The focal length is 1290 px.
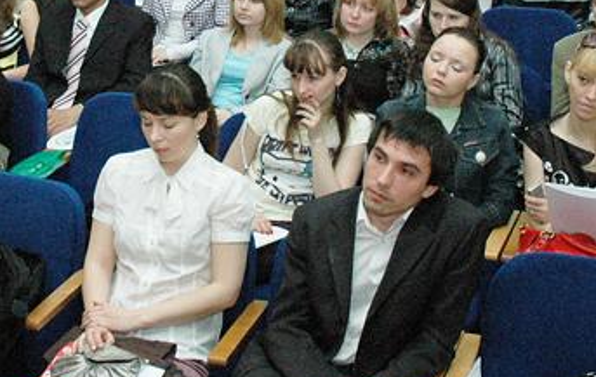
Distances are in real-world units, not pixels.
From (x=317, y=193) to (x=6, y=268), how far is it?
103cm

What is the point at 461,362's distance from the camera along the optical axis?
124 inches

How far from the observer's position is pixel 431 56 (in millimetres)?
3896

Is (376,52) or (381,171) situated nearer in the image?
(381,171)

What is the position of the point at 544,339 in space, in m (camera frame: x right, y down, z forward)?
(0.59, 0.36, 3.16)

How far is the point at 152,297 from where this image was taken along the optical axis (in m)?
3.43

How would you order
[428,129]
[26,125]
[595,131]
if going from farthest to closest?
1. [26,125]
2. [595,131]
3. [428,129]

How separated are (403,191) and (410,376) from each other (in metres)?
0.43

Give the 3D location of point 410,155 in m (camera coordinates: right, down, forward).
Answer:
(0.27, -0.08, 3.06)

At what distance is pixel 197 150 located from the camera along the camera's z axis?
3.49 meters

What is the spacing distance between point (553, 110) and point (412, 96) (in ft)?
1.79

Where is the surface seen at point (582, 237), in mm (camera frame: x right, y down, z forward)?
(767, 130, 3521)

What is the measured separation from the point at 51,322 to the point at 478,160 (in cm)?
133

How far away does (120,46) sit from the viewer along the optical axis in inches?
204

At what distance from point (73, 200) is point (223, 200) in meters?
0.49

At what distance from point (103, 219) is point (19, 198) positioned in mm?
324

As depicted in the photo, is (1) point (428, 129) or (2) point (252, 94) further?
(2) point (252, 94)

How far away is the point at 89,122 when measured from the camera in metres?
4.33

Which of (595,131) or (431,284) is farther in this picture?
(595,131)

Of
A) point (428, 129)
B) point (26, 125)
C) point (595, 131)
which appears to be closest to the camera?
point (428, 129)

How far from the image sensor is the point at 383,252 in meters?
3.20

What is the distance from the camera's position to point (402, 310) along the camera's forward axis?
122 inches

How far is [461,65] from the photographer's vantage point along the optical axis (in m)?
3.86
